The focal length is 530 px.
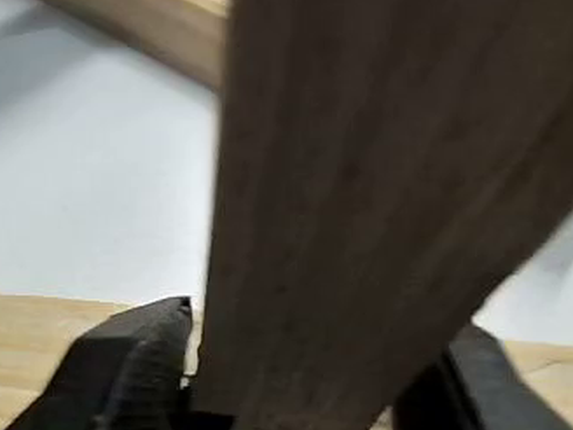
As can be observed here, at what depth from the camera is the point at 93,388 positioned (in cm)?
6.2

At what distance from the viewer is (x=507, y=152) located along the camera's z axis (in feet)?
0.142

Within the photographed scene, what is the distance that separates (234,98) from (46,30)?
0.631 ft

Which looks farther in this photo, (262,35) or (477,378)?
(477,378)

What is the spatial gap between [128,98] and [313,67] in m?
0.152

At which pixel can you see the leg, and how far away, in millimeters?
(350,173), 45 millimeters

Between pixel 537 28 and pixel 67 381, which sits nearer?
pixel 537 28

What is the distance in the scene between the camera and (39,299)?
0.103m

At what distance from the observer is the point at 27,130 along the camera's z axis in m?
0.157

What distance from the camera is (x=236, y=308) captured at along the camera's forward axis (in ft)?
0.184

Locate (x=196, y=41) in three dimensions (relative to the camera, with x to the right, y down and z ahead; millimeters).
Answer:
(-31, -58, 186)

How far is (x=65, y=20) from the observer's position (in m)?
0.212

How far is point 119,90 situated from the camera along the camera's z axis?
0.181 m

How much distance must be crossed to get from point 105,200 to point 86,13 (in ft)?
0.347

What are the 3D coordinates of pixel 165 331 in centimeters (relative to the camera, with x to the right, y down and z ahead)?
(-1.8, 1.7, 7.6)

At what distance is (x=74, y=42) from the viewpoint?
200 millimetres

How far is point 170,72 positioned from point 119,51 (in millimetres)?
22
